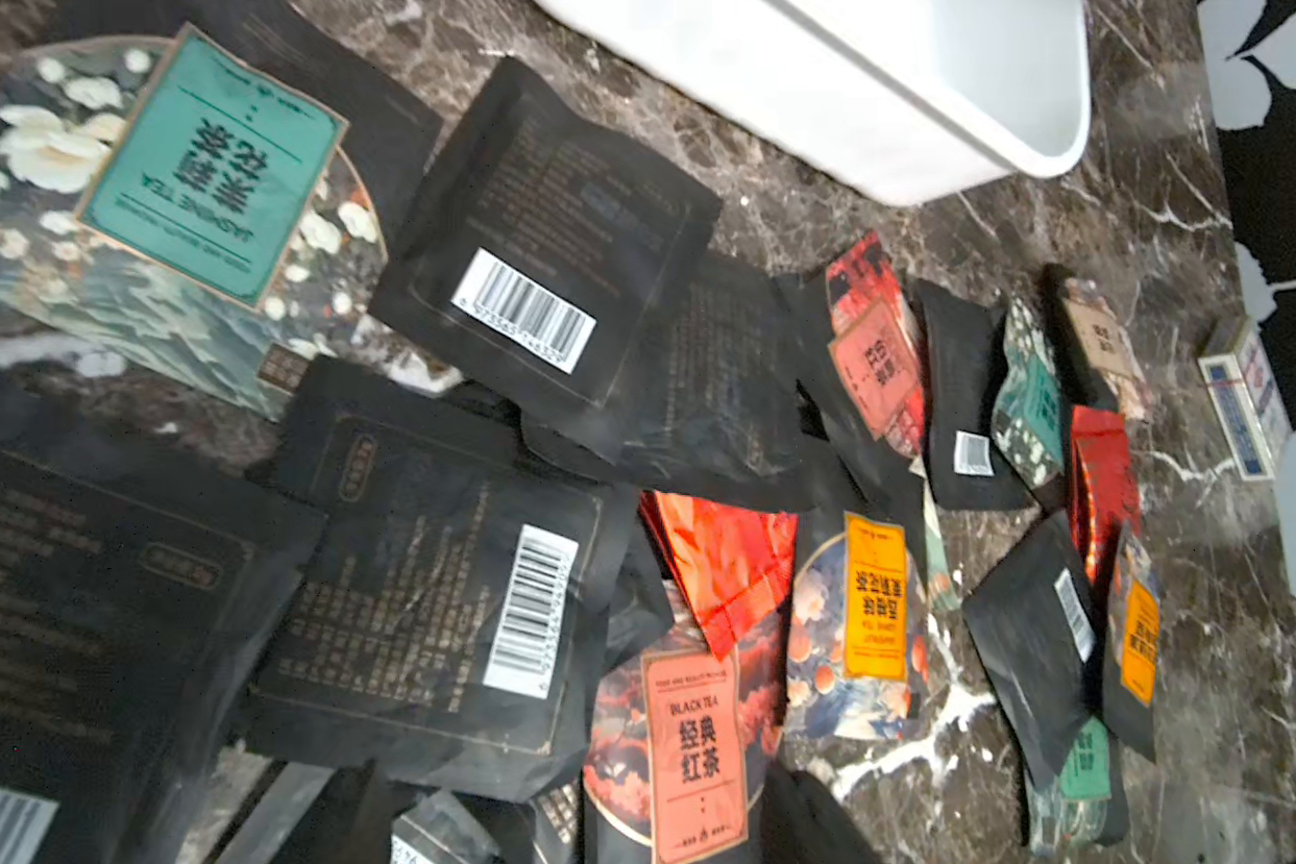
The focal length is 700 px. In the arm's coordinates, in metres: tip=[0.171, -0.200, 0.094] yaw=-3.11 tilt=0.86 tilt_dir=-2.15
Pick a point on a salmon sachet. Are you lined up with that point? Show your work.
Salmon sachet: at (691, 763)
Spot straight below the gripper: (406, 707)
Offset right in the image ≈ 0.083 m
Offset up in the image ≈ -0.023 m
Image right, in the arm's axes = (cos(yaw), sin(yaw)) = (cos(-3.11), sin(-3.11)) = (-1.000, -0.032)
Image up, in the arm's axes = (-sin(yaw), cos(yaw)) = (0.032, -1.000)
Move = offset right × image right + offset up × image up = 0.083 × (-1.000, -0.032) + (-0.023) × (0.032, -1.000) = (-0.084, 0.020) m
Target = tip + move = (0.171, -0.200) + (-0.084, 0.020) = (0.087, -0.180) m
Distance to move = √((-0.084)² + 0.020²) = 0.086 m
Lined up (within 0.02 m)? 0.086 ≥ 0.02, so no
